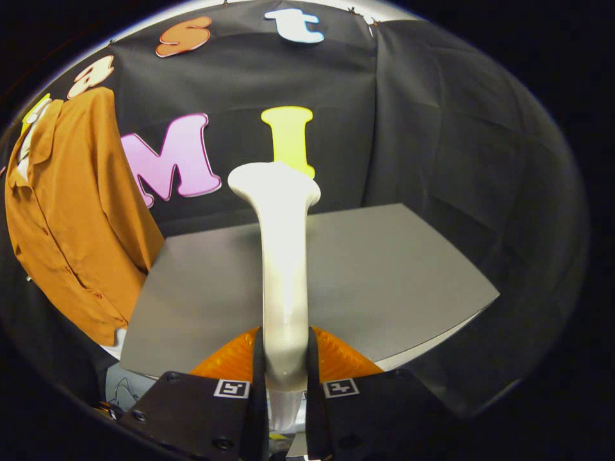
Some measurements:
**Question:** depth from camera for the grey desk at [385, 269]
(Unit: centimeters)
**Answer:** Approx. 28.9 cm.

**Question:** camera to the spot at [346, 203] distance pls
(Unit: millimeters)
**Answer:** Approx. 920 mm.

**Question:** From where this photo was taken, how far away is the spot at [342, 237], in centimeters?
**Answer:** Approx. 36.5 cm.

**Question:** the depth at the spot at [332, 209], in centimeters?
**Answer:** Approx. 90.9 cm.

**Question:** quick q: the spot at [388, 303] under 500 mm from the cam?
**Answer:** Yes.

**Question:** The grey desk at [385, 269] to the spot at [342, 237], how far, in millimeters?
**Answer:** Approx. 106 mm.

